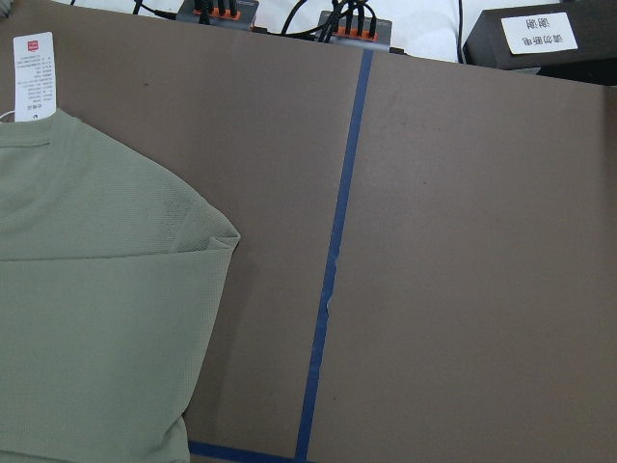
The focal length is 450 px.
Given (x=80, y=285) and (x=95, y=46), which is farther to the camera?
(x=95, y=46)

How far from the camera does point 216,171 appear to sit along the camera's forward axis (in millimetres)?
430

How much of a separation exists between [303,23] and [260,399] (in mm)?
462

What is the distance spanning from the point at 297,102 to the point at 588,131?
29.3 centimetres

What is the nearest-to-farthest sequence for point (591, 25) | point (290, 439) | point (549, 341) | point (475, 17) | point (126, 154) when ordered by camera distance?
point (290, 439) → point (549, 341) → point (126, 154) → point (591, 25) → point (475, 17)

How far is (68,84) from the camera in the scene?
0.45m

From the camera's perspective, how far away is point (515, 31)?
0.51 meters

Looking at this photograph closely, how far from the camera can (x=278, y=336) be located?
393mm

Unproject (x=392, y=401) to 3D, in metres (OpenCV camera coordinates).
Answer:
(0.071, 0.147, 0.381)

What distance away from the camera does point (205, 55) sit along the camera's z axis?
459 millimetres

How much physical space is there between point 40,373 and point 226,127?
0.28 meters

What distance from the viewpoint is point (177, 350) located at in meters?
0.38

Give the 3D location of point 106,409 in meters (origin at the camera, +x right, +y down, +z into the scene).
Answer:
(-0.169, 0.149, 0.370)

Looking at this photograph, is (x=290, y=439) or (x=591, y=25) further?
(x=591, y=25)

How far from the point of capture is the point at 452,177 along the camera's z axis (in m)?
0.43

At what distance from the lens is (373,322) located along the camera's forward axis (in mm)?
397

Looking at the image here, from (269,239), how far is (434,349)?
177mm

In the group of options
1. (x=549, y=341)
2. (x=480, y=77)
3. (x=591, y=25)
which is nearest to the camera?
(x=549, y=341)

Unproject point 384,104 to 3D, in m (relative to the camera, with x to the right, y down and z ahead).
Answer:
(0.075, -0.126, 0.449)

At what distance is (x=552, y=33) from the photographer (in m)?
0.51

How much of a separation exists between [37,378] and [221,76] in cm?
32.5

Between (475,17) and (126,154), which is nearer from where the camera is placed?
(126,154)

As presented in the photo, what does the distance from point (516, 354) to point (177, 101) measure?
15.66 inches
